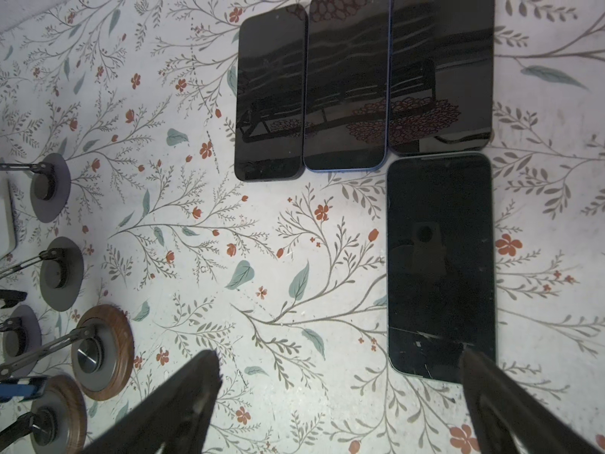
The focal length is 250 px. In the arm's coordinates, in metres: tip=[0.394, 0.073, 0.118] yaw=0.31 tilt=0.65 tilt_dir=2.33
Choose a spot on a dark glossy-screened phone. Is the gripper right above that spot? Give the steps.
Dark glossy-screened phone: at (440, 84)
Where the gripper would land: (385, 309)
Error right in the image ≈ 0.044 m
Error up in the image ≈ 0.158 m
Image right, in the arm's axes = (cos(yaw), sin(yaw)) = (cos(0.31), sin(0.31)) = (0.952, 0.305)
Image up, in the arm's axes = (-sin(yaw), cos(yaw)) = (-0.305, 0.952)
Move = error right × image right + error up × image up = 0.044 × (0.952, 0.305) + 0.158 × (-0.305, 0.952) = (-0.006, 0.164) m
New position = tip + move = (0.394, 0.073) + (-0.006, 0.164) = (0.388, 0.237) m
Distance to move = √((-0.006)² + 0.164²) = 0.164 m
Lined up (within 0.02 m)? 0.164 ≥ 0.02, so no
